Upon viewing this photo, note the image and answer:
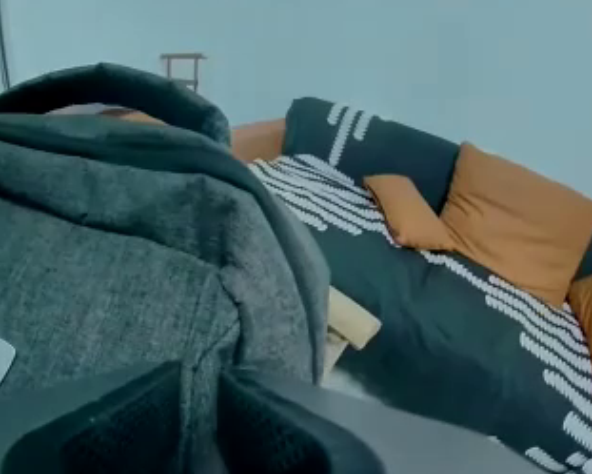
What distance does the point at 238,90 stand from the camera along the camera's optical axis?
1.696 metres

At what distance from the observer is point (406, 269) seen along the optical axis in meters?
0.940

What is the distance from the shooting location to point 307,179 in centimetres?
132.1

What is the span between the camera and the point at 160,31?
1.332 meters

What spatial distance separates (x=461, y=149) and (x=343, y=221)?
59.9 centimetres

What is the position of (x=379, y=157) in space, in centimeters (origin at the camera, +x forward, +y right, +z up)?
(133.9, 39.1, 35.6)

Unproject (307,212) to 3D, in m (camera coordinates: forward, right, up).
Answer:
(1.080, 0.043, 0.090)

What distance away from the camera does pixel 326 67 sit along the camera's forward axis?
1.395m

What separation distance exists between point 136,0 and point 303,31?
93.0 cm

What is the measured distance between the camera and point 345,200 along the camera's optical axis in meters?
1.224

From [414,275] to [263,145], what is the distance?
88.7cm

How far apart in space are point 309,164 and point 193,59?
0.849 metres

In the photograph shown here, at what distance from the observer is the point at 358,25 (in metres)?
1.229

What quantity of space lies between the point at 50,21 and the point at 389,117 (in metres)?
1.678

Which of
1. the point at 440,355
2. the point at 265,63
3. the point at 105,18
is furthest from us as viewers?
the point at 265,63

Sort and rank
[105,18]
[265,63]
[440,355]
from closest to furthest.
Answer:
[440,355], [105,18], [265,63]

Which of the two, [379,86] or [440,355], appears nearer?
[440,355]

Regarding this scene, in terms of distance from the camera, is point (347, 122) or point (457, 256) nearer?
point (457, 256)

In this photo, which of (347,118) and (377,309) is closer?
(377,309)

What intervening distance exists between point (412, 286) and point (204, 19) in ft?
6.256

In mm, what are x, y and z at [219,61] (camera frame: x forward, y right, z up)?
(1663, -437, 1158)

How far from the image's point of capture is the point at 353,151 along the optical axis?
139.1 cm

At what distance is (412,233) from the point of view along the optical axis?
39.39 inches
